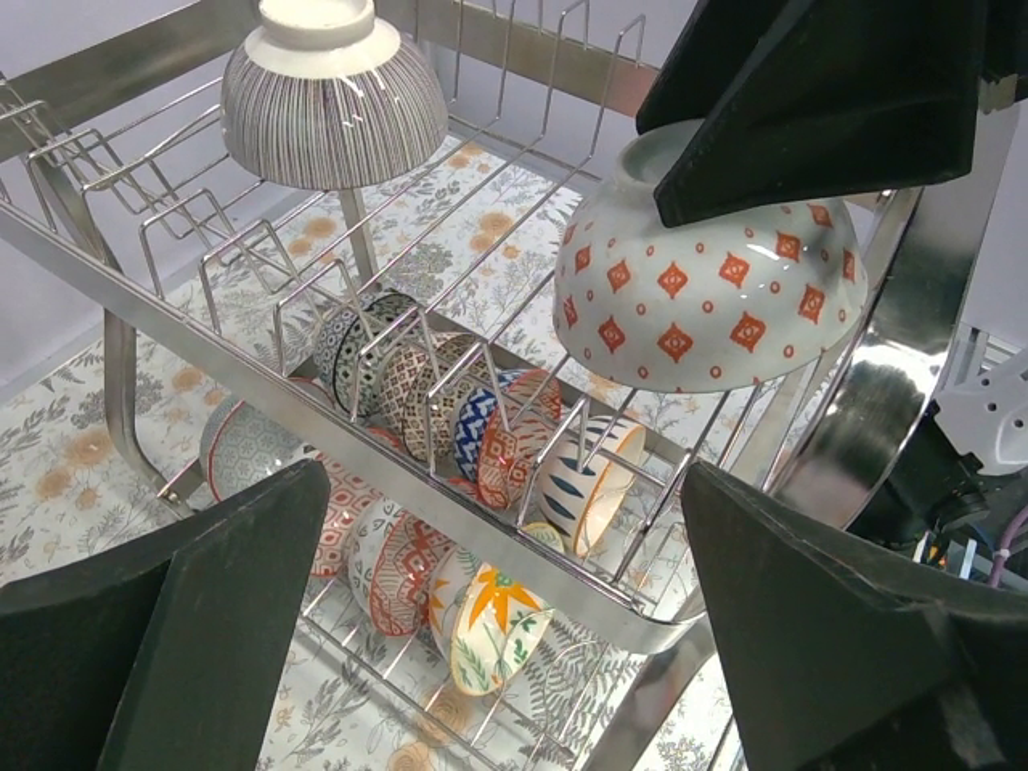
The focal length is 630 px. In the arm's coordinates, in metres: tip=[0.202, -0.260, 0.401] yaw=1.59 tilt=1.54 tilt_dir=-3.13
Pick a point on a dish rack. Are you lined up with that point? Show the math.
Dish rack: at (508, 44)
Going straight down, the gripper lands at: (498, 517)
Error right in the picture ~ 0.002 m
Error up in the picture ~ 0.290 m
Picture right, in the arm's axes = (cos(yaw), sin(yaw)) = (cos(1.59), sin(1.59)) = (-0.019, 1.000)
Picture up, in the arm's axes = (-sin(yaw), cos(yaw)) = (-1.000, -0.019)
Move = error right * picture right + error up * picture up = 0.002 * (-0.019, 1.000) + 0.290 * (-1.000, -0.019) = (-0.290, -0.004) m
New position = tip + move = (0.202, -0.260) + (-0.290, -0.004) = (-0.088, -0.264) m
Distance to move = sqrt((-0.290)**2 + (-0.004)**2) = 0.290 m
Lined up (within 0.02 m)? 0.290 >= 0.02, so no
